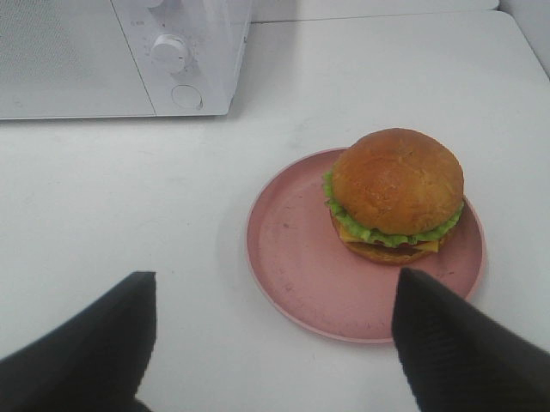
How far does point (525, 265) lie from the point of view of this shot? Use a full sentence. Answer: Point (525, 265) sits 37.1 centimeters from the camera.
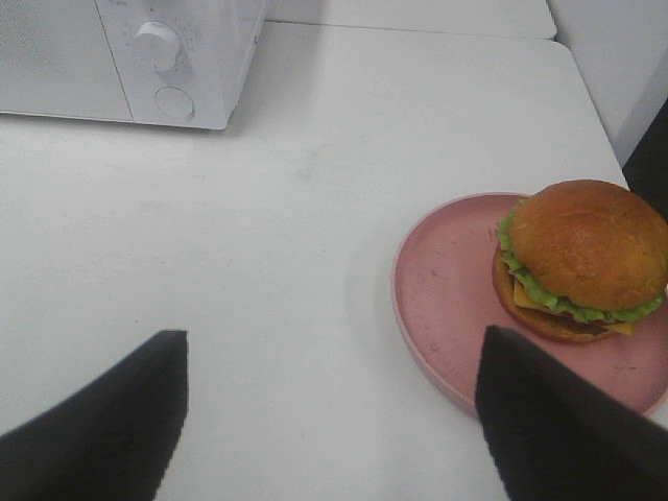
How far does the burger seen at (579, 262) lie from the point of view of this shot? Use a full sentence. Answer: The burger seen at (579, 262) sits 33.6 centimeters from the camera.
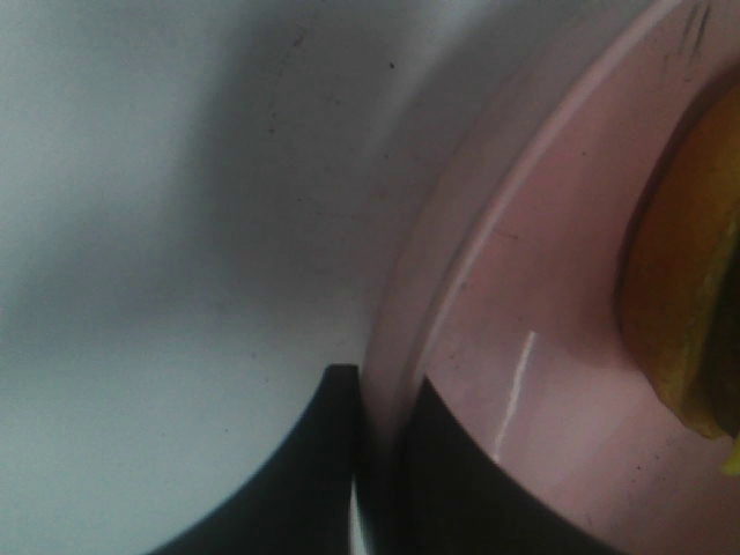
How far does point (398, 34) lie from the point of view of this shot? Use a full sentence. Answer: Point (398, 34) sits 13.2 centimeters from the camera.
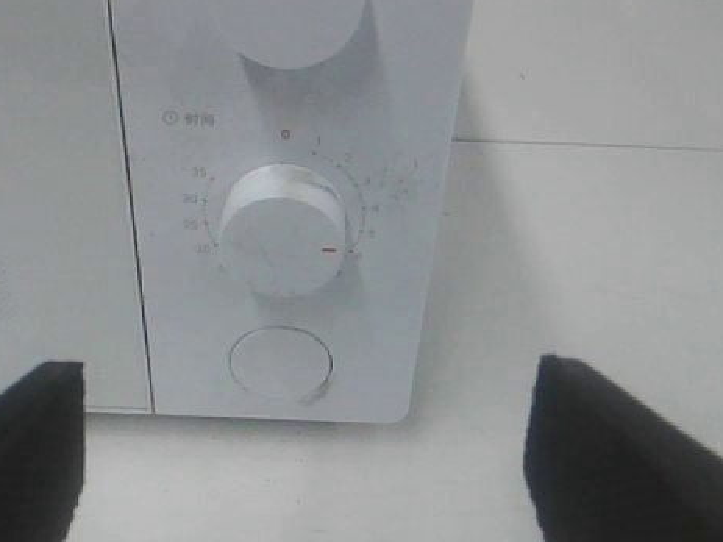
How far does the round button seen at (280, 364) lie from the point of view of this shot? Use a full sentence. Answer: The round button seen at (280, 364) sits 26.9 centimeters from the camera.
